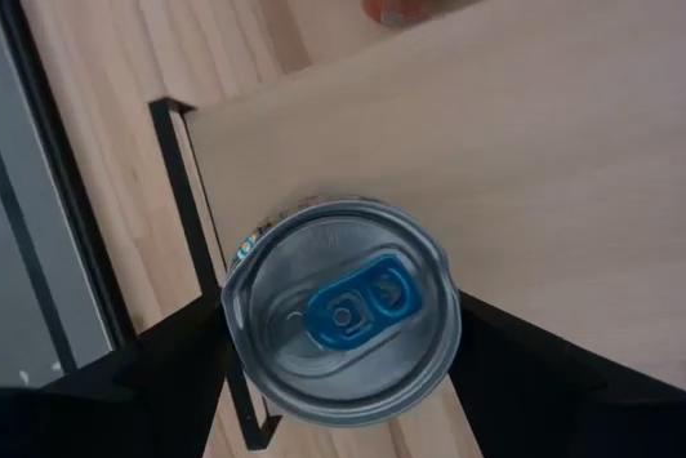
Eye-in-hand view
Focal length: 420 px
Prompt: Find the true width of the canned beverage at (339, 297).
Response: 47 millimeters

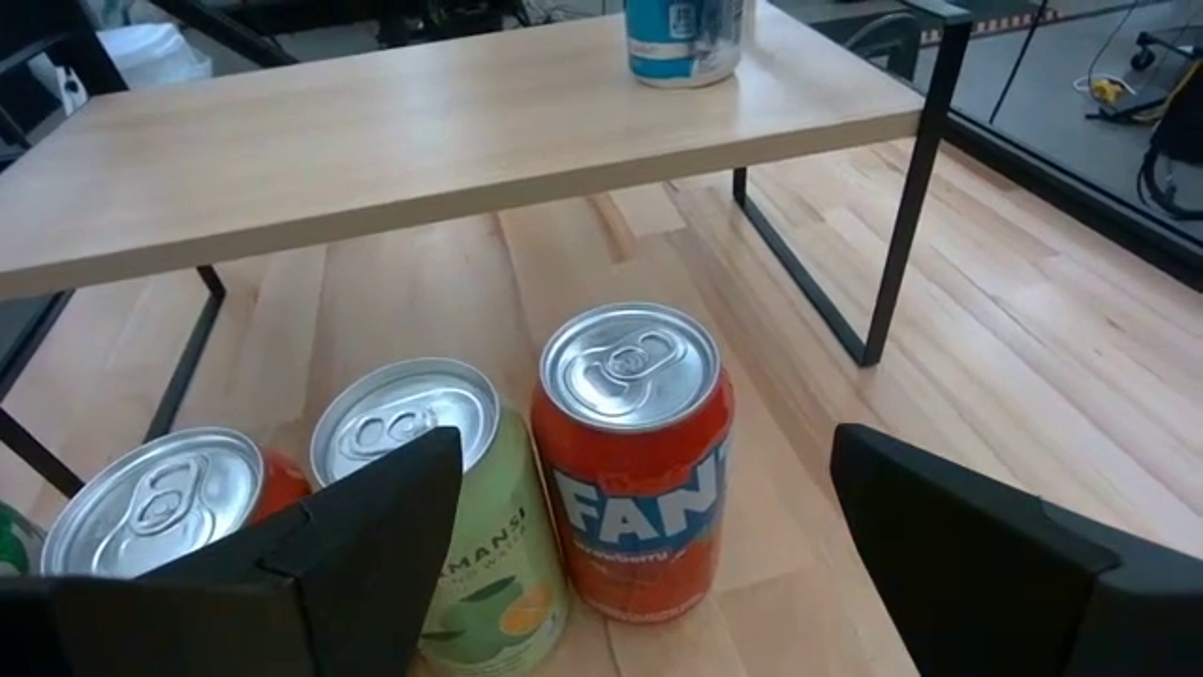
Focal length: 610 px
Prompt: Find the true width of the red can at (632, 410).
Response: 55 millimeters

